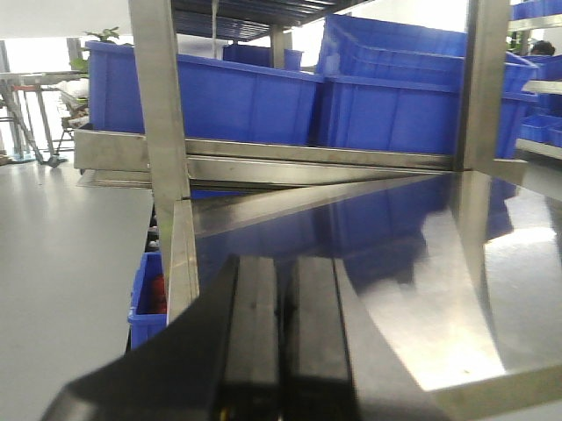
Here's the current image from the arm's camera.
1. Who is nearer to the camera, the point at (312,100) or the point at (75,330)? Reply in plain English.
Pretty sure it's the point at (312,100).
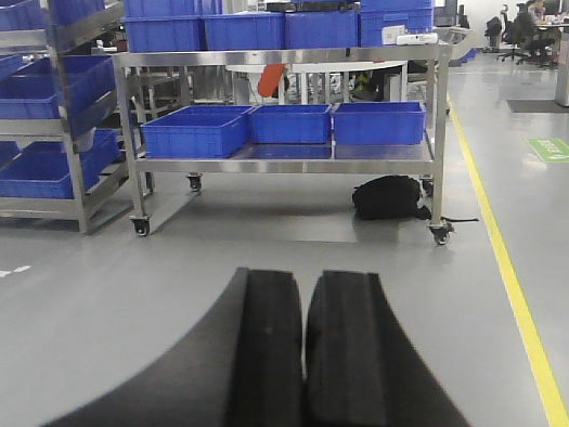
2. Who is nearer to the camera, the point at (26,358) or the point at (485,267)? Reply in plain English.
Pretty sure it's the point at (26,358).
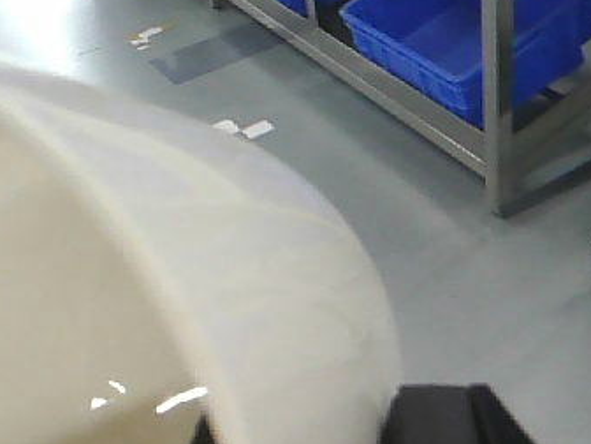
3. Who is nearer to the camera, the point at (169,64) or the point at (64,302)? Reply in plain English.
Pretty sure it's the point at (64,302).
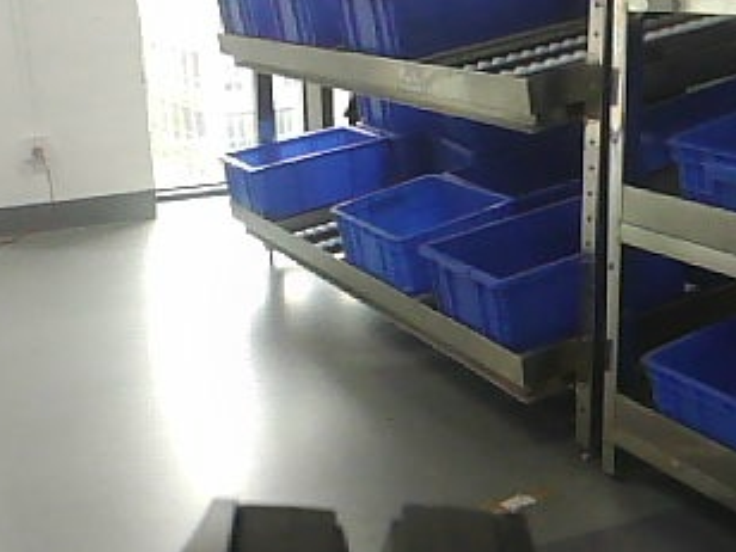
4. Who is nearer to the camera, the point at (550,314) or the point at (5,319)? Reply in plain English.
Pretty sure it's the point at (550,314).
